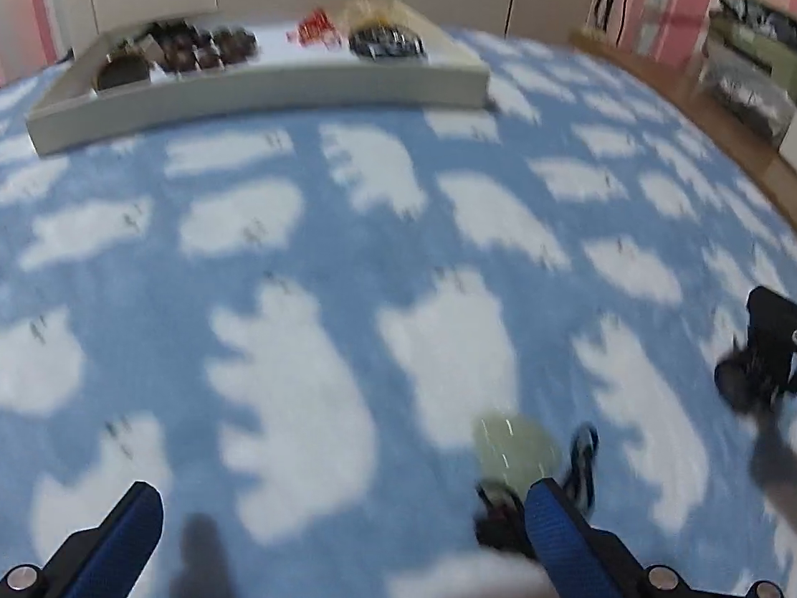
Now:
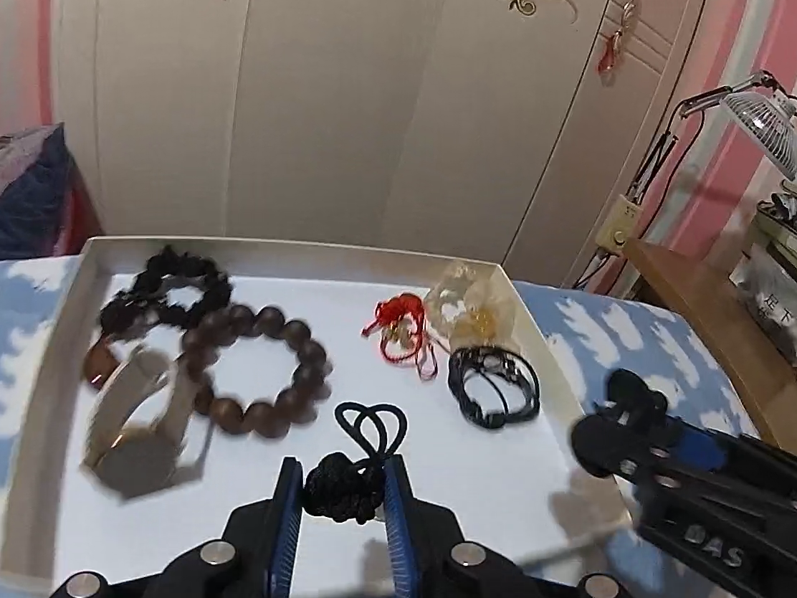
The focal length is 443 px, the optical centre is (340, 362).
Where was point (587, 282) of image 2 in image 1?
hidden
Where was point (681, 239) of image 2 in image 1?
[660, 60]
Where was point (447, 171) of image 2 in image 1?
hidden
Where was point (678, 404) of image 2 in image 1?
[589, 83]
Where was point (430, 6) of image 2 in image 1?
out of view
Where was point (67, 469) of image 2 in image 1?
hidden
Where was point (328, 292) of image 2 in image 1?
[266, 29]
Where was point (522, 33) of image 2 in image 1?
out of view
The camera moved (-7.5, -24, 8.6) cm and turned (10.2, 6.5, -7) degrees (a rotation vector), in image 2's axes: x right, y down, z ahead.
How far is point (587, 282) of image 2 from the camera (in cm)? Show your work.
Same point in image 1: hidden, so can't triangulate
Estimated depth ≈ 112.2 cm
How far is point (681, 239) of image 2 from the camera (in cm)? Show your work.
Same point in image 1: (660, 60)
Lens distortion: too large to triangulate
Estimated depth ≈ 98.9 cm
